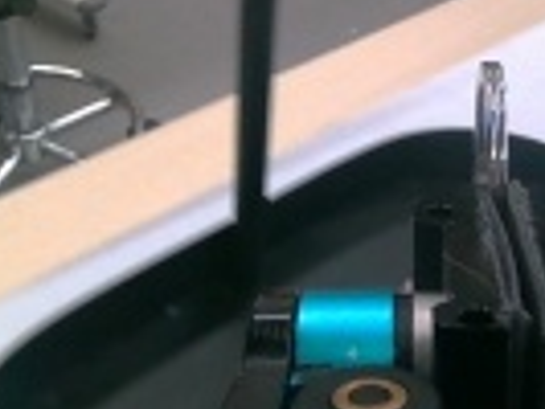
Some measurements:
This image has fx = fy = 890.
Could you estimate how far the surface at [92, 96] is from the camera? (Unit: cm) Relative to the camera, the surface at [92, 96] sits at a depth of 152.5 cm.
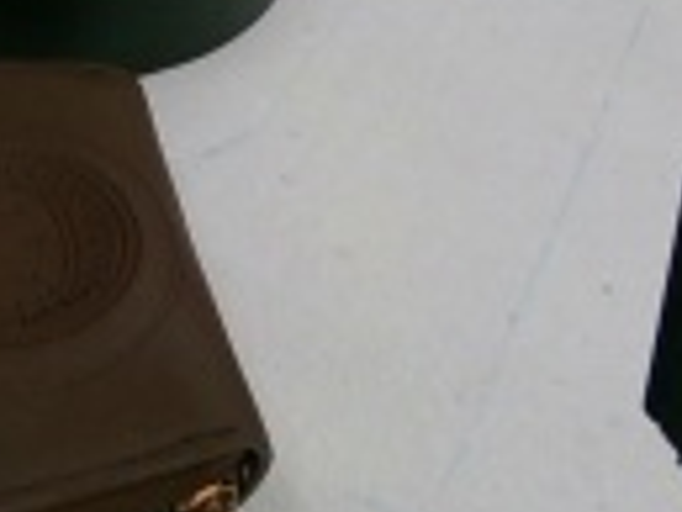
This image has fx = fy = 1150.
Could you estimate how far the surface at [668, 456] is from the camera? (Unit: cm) Relative to the camera, the surface at [668, 456] sits at a depth of 22.9 cm.
